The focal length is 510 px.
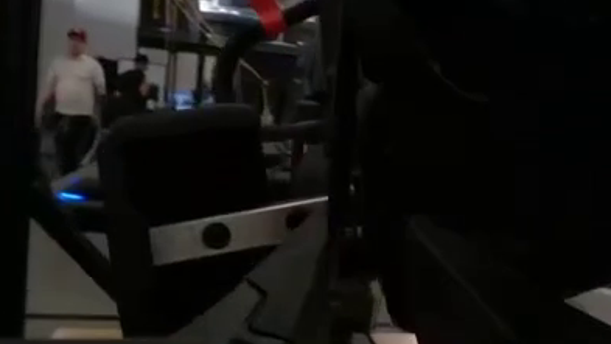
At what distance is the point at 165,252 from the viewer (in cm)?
11.9

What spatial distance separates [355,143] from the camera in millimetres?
122

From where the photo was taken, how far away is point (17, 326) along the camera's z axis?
552 millimetres

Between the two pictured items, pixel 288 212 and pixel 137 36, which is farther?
pixel 137 36

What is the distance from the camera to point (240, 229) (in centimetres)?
12.4

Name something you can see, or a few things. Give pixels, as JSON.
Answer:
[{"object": "person", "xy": [70, 92]}]

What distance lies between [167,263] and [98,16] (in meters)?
5.31

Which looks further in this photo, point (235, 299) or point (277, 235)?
point (277, 235)

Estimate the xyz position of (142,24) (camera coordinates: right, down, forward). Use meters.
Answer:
(-1.568, -1.424, 4.828)

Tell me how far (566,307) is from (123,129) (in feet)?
0.31

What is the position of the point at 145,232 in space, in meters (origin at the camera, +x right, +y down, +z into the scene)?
(-0.036, 0.014, 0.116)

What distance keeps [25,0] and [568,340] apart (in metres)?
0.57

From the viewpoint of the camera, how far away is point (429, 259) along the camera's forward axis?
8.7 cm

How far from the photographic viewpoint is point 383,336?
2.470 ft

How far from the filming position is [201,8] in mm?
4791

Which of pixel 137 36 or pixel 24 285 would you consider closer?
pixel 24 285

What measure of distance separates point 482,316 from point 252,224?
0.07 m

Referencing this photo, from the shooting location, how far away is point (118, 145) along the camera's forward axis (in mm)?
115
